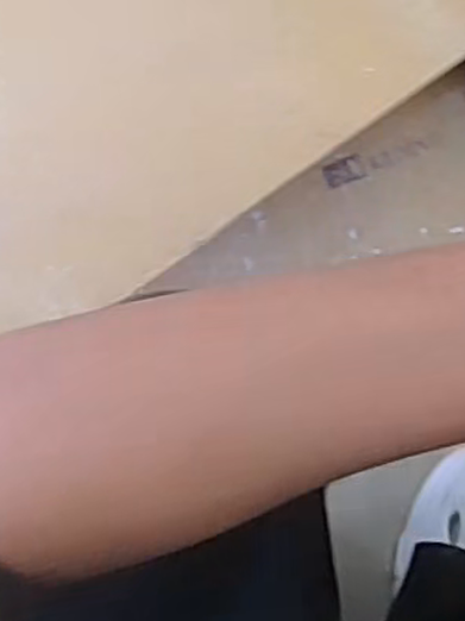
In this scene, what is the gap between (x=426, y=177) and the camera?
60.3 cm

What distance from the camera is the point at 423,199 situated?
1.978ft

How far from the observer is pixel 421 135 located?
0.61 metres

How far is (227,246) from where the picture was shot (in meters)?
0.61

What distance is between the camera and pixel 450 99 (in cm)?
60.5

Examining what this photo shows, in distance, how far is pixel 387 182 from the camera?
607 millimetres

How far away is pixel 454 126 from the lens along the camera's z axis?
23.73 inches

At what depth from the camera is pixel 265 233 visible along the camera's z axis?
0.62 metres

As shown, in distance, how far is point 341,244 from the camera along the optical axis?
1.998 feet
